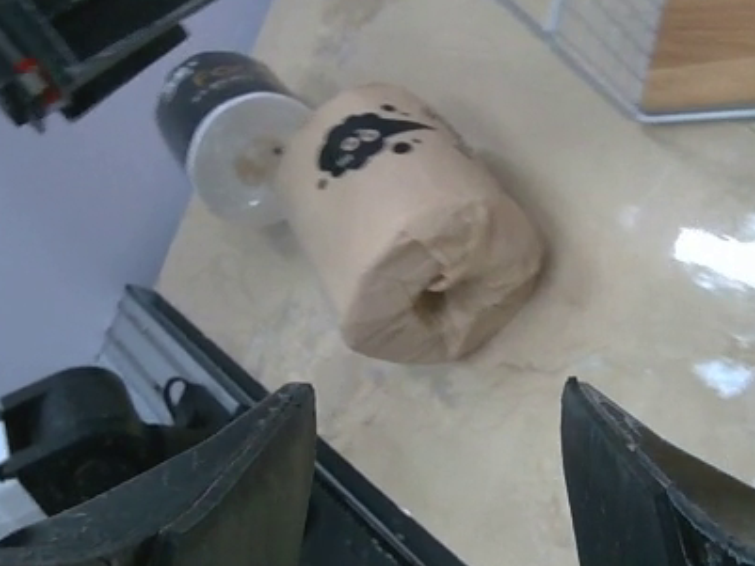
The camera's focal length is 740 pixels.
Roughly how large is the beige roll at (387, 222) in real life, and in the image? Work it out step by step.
Actual span ≈ 14.8 cm
Endpoints: (305, 126), (487, 339)
Apparent span = √((487 - 305)² + (339 - 126)²) = 280 px
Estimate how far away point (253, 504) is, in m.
0.10
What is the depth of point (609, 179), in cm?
37.5
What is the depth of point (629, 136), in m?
0.37
